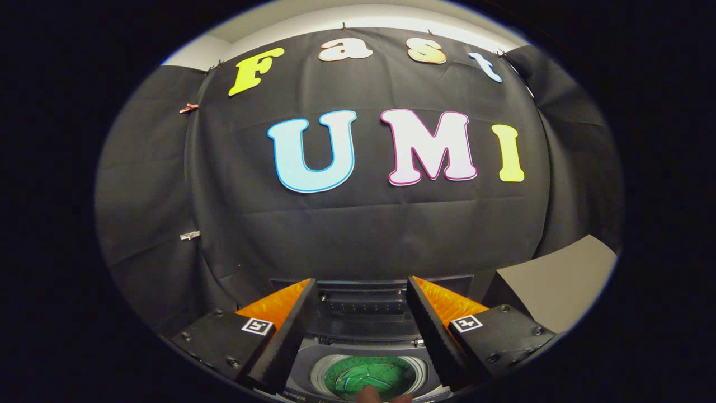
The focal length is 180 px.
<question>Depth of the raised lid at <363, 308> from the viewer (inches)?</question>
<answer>About 10 in.</answer>
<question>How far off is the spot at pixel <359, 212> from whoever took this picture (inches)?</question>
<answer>About 24 in.</answer>
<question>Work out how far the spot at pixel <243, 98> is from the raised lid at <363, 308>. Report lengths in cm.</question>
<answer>About 95 cm.</answer>
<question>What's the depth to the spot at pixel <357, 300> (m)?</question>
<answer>About 0.26 m.</answer>
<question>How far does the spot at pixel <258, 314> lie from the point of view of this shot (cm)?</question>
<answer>About 8 cm.</answer>
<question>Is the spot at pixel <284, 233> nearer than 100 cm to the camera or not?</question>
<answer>Yes.</answer>
